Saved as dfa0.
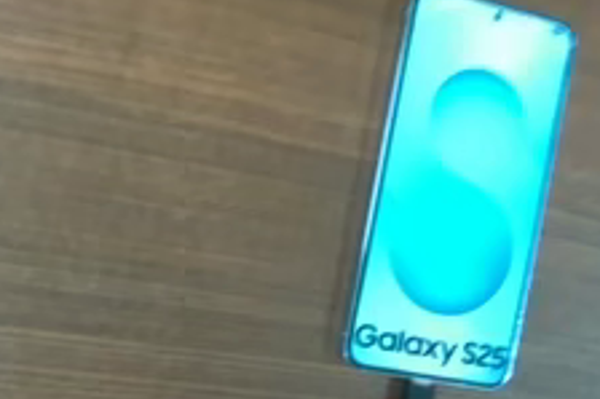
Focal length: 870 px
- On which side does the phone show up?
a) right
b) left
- a
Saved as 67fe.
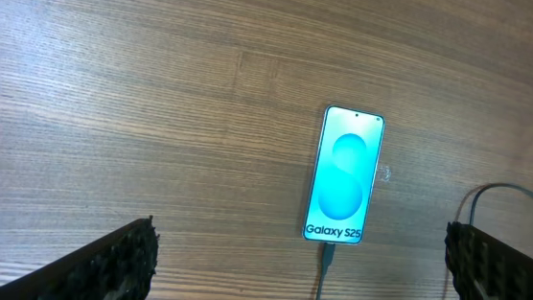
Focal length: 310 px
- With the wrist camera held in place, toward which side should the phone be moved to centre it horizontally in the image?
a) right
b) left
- b
